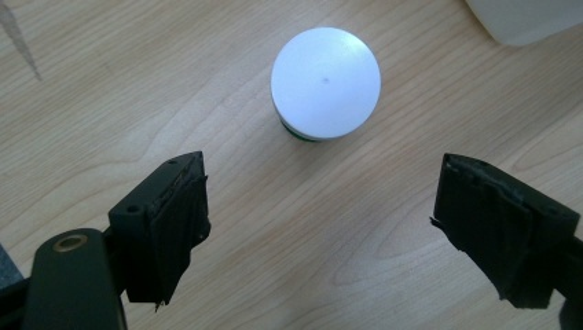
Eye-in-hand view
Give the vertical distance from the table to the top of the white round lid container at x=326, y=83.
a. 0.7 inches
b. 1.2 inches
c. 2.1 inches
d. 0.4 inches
c. 2.1 inches
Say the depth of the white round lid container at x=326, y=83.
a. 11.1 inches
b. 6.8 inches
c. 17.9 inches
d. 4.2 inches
d. 4.2 inches
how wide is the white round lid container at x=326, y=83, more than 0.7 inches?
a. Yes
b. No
a. Yes
